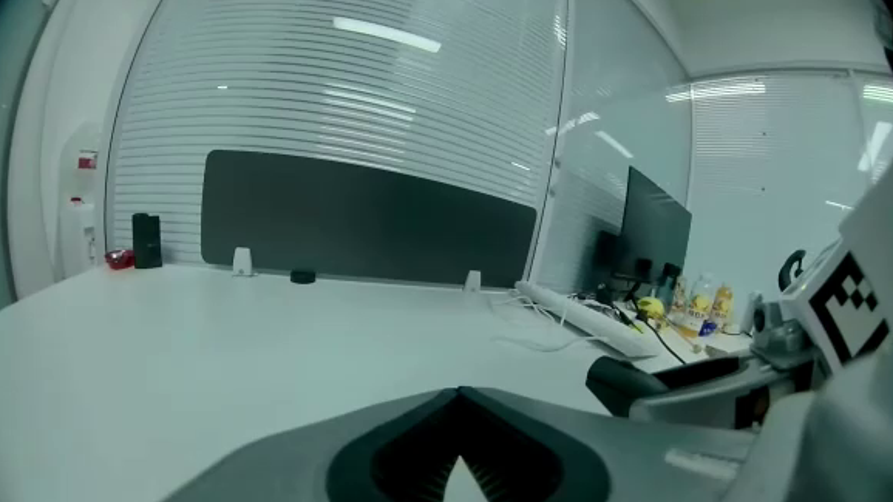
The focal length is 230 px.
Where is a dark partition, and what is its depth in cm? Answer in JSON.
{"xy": [368, 218], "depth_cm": 46.0}
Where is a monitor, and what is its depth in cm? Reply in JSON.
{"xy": [655, 227], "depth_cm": 65.9}
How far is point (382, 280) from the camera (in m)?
0.512
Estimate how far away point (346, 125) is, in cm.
41.5
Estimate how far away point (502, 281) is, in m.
0.625
